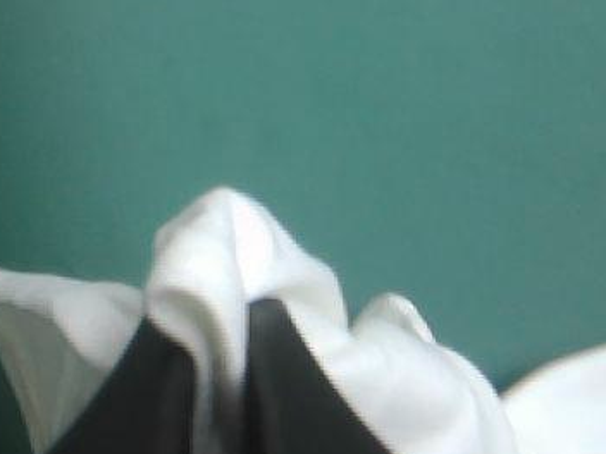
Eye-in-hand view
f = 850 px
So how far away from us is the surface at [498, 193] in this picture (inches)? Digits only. 14.1
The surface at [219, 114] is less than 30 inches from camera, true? yep
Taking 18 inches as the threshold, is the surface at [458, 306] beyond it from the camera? nope
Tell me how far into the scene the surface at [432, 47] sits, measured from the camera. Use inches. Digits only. 14.6
